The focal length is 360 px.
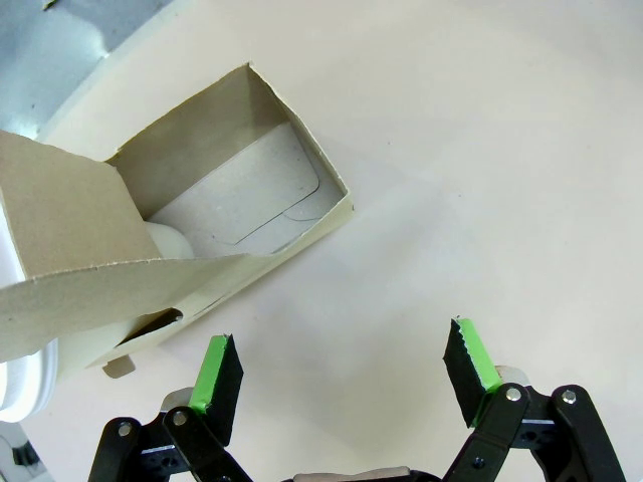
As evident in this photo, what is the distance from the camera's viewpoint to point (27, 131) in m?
0.297

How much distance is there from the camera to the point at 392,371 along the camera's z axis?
0.231 metres

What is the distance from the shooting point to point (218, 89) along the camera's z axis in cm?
17.3

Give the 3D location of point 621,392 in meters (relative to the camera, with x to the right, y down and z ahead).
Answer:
(0.239, 0.116, 0.201)

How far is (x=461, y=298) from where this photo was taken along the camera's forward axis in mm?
227

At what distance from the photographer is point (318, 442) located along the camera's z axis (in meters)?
0.234

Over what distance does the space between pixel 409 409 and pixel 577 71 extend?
0.972 feet

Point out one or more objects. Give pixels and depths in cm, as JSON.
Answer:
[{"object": "carrier", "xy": [241, 171], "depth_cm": 25.5}]

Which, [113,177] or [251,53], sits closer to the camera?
[113,177]

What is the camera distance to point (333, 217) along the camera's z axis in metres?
0.216

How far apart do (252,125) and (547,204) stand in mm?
211

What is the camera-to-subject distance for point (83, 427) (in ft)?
0.866

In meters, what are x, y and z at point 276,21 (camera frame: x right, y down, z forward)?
(-0.037, -0.186, 0.260)

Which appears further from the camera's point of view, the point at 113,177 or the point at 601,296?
the point at 601,296

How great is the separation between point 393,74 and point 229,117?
0.125 meters

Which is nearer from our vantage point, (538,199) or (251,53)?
(538,199)

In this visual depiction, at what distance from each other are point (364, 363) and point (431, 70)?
214 millimetres

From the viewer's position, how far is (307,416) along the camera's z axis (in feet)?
0.776
